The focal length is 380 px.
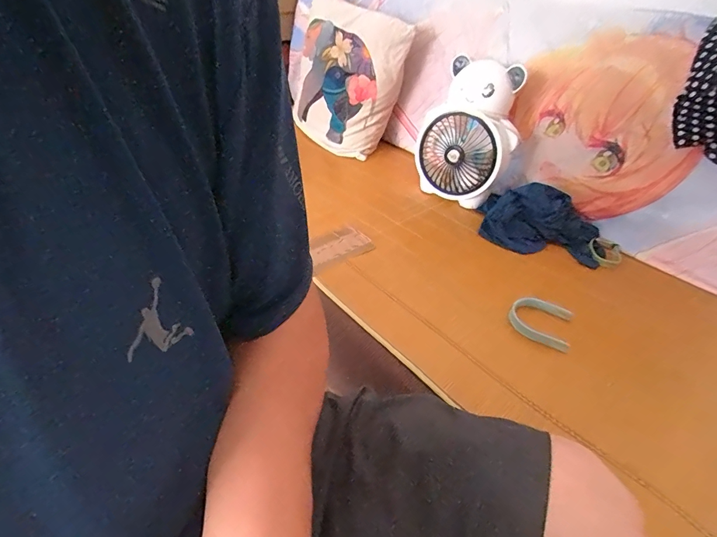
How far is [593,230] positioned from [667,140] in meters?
0.221

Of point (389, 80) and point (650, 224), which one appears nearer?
point (650, 224)

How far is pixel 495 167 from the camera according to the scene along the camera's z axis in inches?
33.27

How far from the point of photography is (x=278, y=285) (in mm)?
307

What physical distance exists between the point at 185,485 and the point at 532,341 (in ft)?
1.680

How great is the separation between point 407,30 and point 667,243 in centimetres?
74.4

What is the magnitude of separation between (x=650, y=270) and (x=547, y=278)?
0.225 m

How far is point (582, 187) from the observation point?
836mm

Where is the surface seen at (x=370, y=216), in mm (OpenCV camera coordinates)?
(28, -121, 889)

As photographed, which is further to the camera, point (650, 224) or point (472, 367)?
point (650, 224)

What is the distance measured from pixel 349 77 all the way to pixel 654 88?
0.689 metres

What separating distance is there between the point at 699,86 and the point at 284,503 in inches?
33.16

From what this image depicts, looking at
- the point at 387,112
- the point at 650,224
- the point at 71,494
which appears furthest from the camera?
the point at 387,112

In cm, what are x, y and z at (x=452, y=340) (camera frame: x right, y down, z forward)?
(14.3, 11.0, 58.1)

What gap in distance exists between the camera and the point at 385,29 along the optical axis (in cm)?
97.1

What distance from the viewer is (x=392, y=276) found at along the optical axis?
0.690 meters

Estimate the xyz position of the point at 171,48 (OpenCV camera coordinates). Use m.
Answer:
(-0.111, -0.131, 0.228)

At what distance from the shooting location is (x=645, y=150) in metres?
0.708

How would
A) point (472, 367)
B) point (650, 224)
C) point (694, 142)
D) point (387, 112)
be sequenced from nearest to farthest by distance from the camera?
point (472, 367), point (694, 142), point (650, 224), point (387, 112)

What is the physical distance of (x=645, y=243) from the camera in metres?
0.764

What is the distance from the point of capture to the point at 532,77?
0.860 meters

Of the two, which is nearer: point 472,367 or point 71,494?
point 71,494

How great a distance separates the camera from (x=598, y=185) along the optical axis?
80.8 cm
